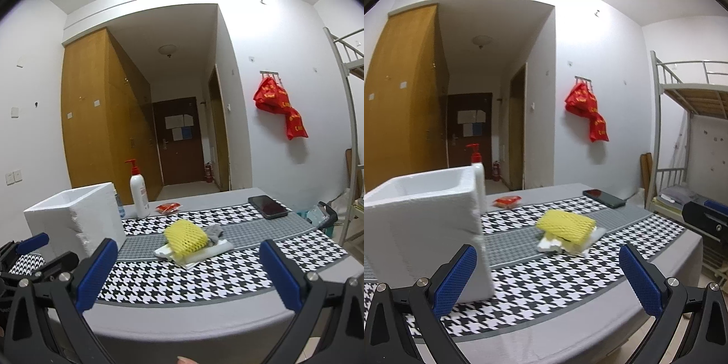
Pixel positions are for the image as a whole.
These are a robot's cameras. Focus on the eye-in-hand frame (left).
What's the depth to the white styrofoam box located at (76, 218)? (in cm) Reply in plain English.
Along the camera's viewing axis, the white styrofoam box located at (76, 218) is 25.2 centimeters out.
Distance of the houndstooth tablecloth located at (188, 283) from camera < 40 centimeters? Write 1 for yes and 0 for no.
1
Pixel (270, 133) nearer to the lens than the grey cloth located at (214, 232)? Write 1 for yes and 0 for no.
0
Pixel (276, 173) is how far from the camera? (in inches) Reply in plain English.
The camera is separated from pixel (276, 173) by 55.8 inches.
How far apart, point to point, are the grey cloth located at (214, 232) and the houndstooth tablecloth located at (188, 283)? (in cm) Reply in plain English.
Measured in 3D, the distance from the grey cloth located at (214, 232) to the houndstooth tablecloth located at (188, 283) is 15.5 centimeters.
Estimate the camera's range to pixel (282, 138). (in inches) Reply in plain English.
The camera sees pixel (282, 138) at a depth of 53.0 inches.
